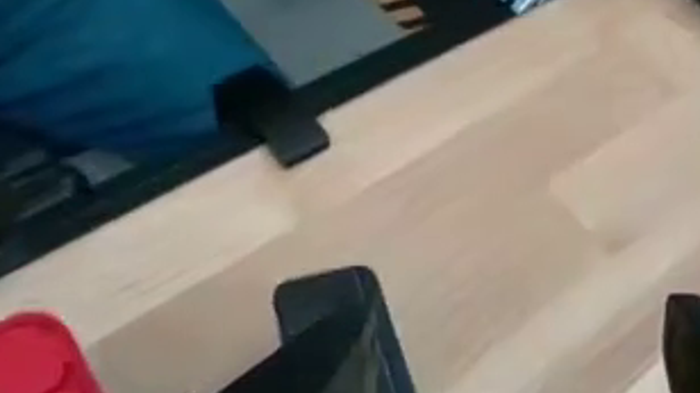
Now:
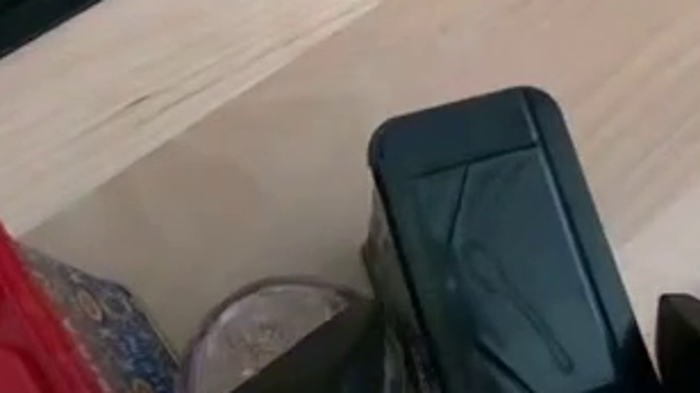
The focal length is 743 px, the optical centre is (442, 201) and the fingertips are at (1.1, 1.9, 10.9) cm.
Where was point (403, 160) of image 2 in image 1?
[290, 304]
